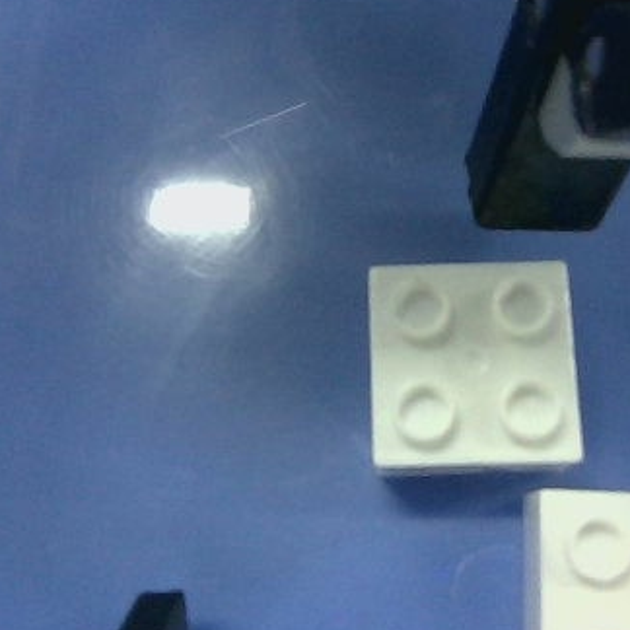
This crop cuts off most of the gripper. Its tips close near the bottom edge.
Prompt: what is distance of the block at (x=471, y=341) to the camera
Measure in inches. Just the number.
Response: 5.6

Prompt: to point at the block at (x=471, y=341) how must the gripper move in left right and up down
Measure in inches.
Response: 0.0 to the right and 2.0 up

